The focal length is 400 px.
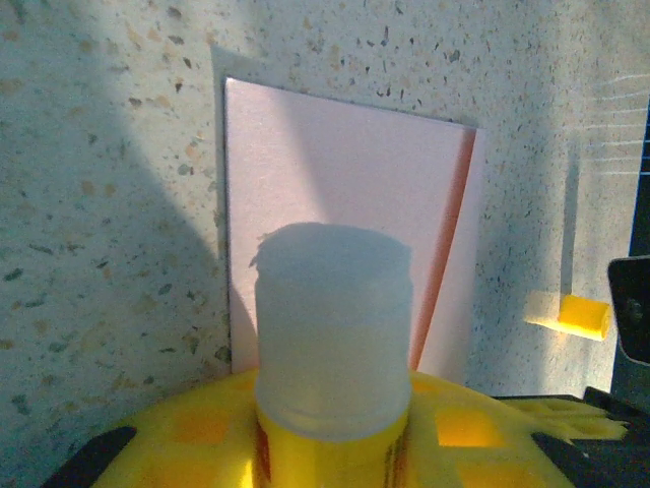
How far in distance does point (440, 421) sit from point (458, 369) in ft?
0.346

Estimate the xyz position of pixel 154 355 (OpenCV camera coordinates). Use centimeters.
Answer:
(-3.2, 2.1, 7.5)

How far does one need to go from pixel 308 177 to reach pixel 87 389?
0.062 meters

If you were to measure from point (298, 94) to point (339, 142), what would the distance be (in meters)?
0.017

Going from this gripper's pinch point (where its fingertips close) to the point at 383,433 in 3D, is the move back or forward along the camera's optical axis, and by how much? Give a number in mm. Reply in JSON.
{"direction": "back", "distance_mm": 35}

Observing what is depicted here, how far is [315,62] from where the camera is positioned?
93 millimetres

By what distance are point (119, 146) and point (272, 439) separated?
0.055 meters

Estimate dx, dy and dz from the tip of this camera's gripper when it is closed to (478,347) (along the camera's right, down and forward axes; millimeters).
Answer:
(69, 13, 86)

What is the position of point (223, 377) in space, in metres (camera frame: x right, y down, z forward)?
(-0.022, 0.029, 0.086)

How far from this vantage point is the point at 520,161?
0.185 metres

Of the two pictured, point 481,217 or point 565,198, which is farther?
point 565,198

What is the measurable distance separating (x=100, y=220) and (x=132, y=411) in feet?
0.119

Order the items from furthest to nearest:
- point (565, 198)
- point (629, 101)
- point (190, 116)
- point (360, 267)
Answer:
point (629, 101), point (565, 198), point (190, 116), point (360, 267)

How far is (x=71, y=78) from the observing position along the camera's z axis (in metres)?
0.060

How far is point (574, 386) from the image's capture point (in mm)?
330

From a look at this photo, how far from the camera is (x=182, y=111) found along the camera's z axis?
0.072 m

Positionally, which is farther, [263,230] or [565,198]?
[565,198]

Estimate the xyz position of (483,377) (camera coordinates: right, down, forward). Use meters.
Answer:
(0.076, 0.064, 0.189)

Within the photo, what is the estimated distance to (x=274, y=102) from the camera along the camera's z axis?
86 mm

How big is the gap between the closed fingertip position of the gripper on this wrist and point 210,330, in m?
0.032

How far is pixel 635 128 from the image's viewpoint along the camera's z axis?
36.6 centimetres

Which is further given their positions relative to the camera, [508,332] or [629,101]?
[629,101]

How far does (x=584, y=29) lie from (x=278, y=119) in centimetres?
23.3

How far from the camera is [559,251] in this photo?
9.76 inches

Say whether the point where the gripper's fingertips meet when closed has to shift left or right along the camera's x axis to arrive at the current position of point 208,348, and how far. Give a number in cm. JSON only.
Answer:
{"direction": "left", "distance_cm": 2.6}

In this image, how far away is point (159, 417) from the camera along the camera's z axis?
0.069m

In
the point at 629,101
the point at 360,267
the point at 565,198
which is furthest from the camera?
the point at 629,101
